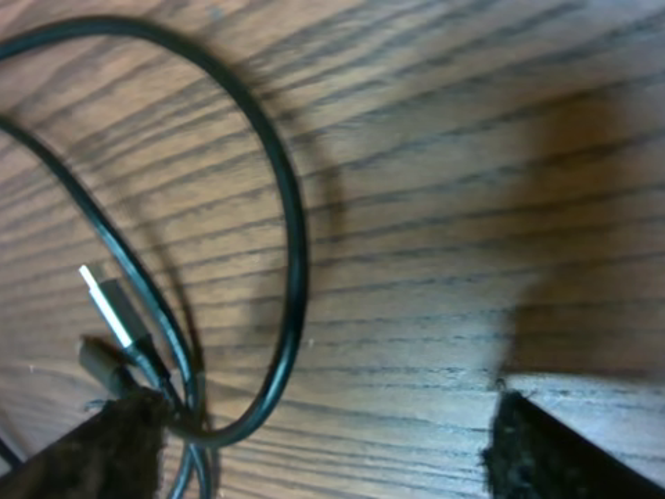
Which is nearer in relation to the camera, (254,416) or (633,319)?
(633,319)

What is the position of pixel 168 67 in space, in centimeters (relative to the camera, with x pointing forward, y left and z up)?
(11.9, 4.4, 4.8)

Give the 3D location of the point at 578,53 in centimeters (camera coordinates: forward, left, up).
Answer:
(8.3, -4.6, 3.7)

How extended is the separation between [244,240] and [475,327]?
0.213 ft

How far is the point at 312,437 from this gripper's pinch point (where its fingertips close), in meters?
0.049

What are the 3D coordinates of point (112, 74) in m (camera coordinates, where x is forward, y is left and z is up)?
(0.127, 0.062, 0.050)

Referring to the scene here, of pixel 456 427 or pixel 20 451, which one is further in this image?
pixel 20 451

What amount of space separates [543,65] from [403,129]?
1.18 inches

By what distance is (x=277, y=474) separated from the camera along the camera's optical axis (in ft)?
0.486

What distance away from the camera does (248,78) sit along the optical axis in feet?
0.364

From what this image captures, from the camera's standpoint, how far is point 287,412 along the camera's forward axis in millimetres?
138

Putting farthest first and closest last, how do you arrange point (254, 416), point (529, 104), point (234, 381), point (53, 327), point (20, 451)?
1. point (20, 451)
2. point (53, 327)
3. point (234, 381)
4. point (254, 416)
5. point (529, 104)

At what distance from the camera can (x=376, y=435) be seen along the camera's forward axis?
0.127 meters

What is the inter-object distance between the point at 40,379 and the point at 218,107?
0.483ft

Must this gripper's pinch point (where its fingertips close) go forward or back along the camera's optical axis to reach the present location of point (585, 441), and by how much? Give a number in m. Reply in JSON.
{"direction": "back", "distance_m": 0.025}

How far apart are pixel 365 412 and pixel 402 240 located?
5.2 centimetres

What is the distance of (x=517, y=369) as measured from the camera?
0.106 meters

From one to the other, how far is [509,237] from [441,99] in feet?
0.109

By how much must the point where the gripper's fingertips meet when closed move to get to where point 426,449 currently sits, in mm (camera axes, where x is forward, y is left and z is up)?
(27, -25, -20)

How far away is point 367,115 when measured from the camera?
0.335ft

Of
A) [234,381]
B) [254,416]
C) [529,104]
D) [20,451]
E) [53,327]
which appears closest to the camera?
[529,104]

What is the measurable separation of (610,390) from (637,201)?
0.139 ft

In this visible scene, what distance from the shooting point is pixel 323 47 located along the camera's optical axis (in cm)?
10.1

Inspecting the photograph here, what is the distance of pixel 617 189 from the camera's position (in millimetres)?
87

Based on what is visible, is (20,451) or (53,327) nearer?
(53,327)

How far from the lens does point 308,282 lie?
12.1 centimetres

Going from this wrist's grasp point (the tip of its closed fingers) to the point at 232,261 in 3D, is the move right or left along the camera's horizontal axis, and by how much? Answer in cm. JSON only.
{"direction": "left", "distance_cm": 2.9}
